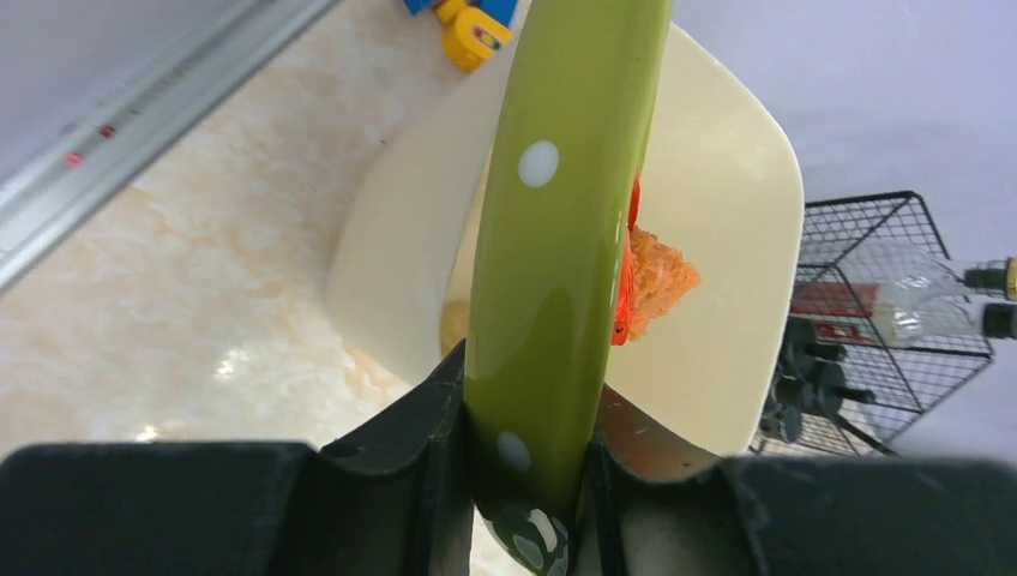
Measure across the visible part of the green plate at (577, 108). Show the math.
Real span: about 2.5 cm
Edges: (475, 262), (616, 288)
Apparent span = sqrt((616 - 475)^2 + (288 - 262)^2) = 143 px
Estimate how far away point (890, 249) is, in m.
0.490
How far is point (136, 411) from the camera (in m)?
0.352
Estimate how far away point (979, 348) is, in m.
0.652
